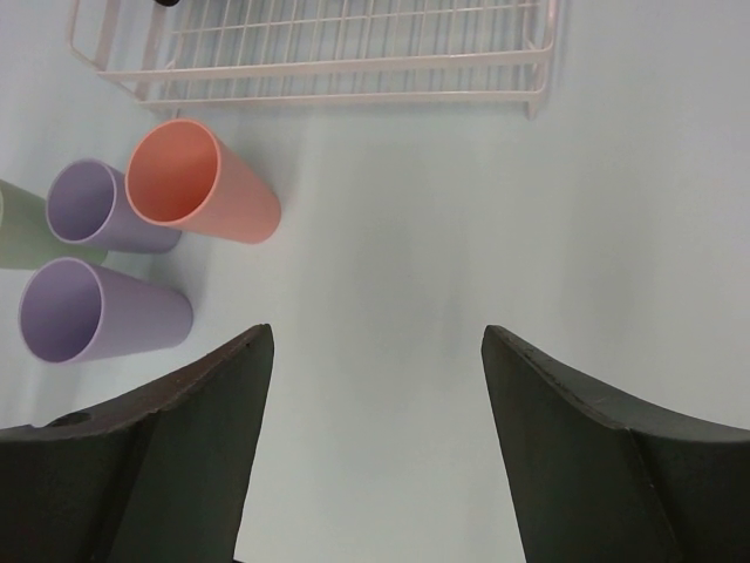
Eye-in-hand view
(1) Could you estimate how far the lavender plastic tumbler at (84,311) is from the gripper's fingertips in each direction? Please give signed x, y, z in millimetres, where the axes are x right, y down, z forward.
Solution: [-266, 8, 262]
